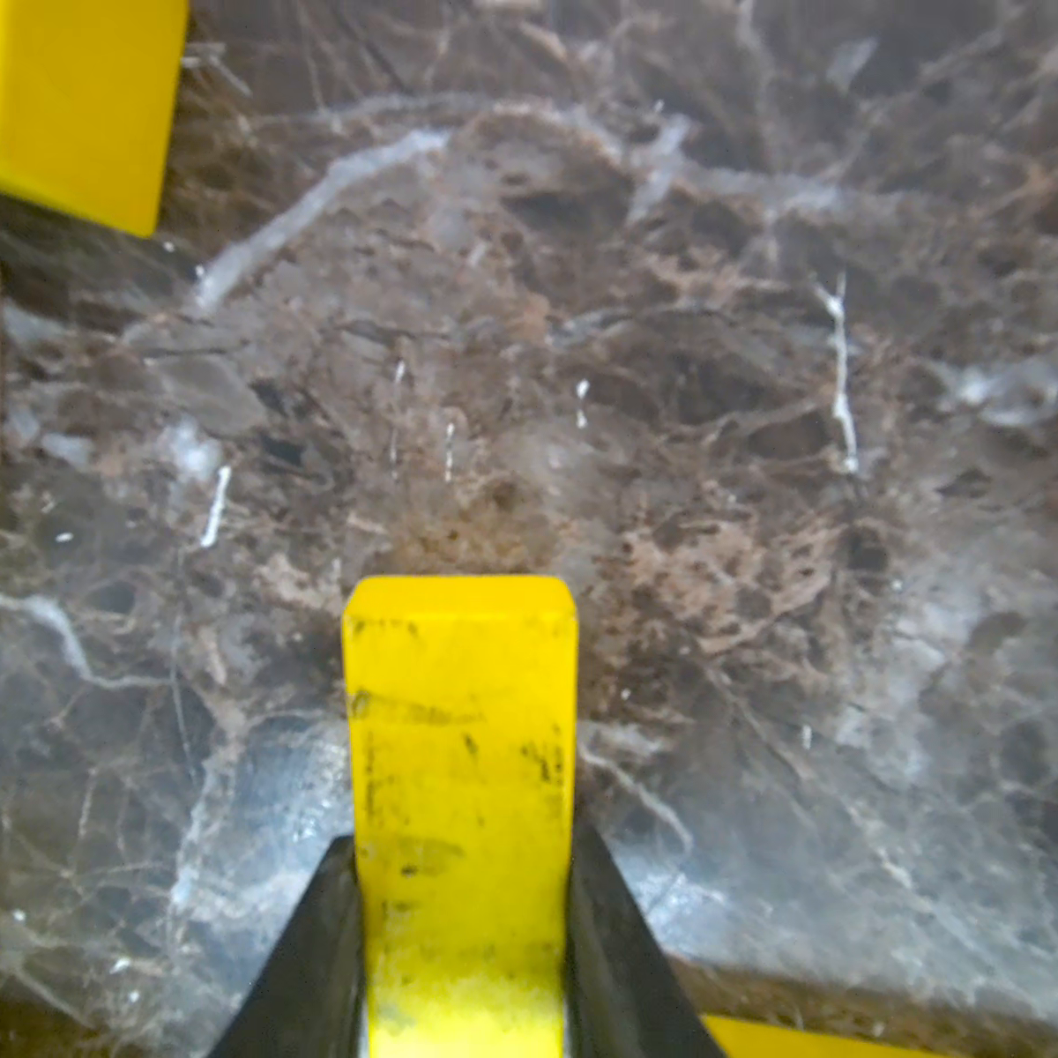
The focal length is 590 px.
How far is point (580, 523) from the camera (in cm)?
9.0
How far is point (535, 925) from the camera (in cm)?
8.2
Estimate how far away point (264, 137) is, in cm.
8.1
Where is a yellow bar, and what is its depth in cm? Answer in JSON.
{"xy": [458, 648], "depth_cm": 7.4}
